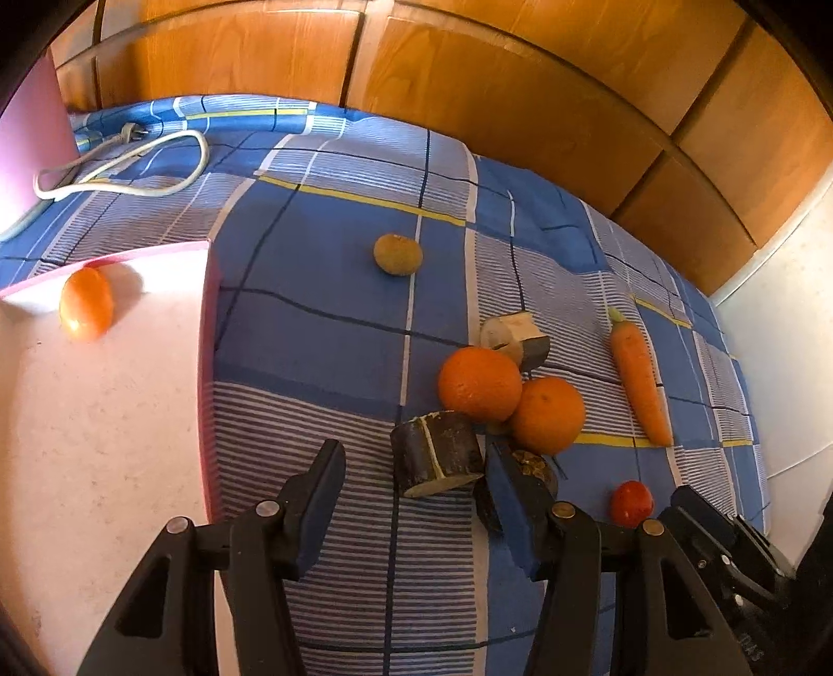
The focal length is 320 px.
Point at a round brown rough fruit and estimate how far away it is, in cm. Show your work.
Position in the image: (397, 254)
Opposite edges: (373, 248), (421, 262)
Size in the image = sqrt((421 - 373)^2 + (262 - 248)^2) = 50 px
Real size ≈ 3.0 cm
Distance = focal length * real size / size in the image = 320 * 3.0 / 50 = 19.2 cm
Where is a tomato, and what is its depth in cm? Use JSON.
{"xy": [631, 501], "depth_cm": 14.1}
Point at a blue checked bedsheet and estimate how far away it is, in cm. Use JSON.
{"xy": [328, 346], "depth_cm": 15.4}
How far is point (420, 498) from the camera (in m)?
0.130
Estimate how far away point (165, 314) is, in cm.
12.8
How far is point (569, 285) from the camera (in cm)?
24.2
